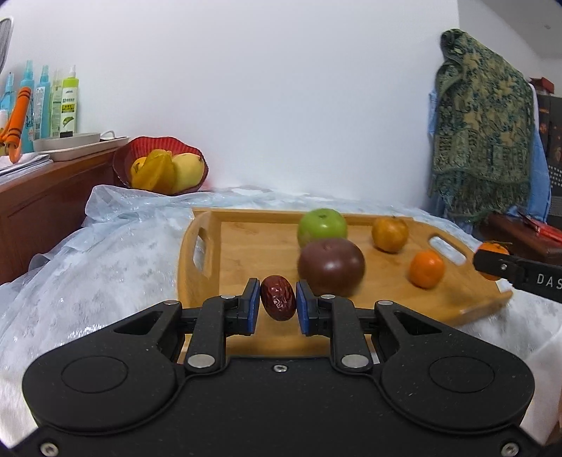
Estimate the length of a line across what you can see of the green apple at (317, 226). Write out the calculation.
Physical span ≈ 5.7 cm
Opposite edges: (297, 231), (345, 220)
Span in pixels = √((345 − 297)² + (231 − 220)²) = 49 px
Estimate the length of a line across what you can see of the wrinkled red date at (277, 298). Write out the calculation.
Physical span ≈ 2.8 cm
Opposite edges: (270, 275), (285, 320)
Span in pixels = √((285 − 270)² + (320 − 275)²) = 47 px
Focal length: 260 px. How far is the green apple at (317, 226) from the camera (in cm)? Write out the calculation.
Depth = focal length × physical span ÷ span in pixels = 260 × 5.7 ÷ 49 = 30.2 cm
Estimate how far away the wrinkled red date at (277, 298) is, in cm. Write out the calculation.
Depth = focal length × physical span ÷ span in pixels = 260 × 2.8 ÷ 47 = 15.5 cm
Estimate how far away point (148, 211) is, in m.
0.388
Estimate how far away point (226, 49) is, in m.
0.583
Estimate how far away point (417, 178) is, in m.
0.799
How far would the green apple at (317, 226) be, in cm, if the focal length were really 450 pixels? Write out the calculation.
Depth = focal length × physical span ÷ span in pixels = 450 × 5.7 ÷ 49 = 52.3 cm
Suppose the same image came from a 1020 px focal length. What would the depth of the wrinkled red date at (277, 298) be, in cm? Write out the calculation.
Depth = focal length × physical span ÷ span in pixels = 1020 × 2.8 ÷ 47 = 60.8 cm
